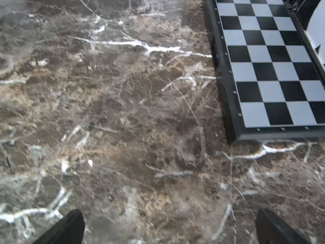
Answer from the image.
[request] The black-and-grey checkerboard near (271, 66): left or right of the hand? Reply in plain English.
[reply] Should be right.
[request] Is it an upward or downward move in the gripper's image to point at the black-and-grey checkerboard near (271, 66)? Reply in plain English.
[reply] Go up.
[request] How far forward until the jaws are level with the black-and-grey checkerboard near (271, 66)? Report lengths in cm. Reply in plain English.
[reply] 20.5cm more.
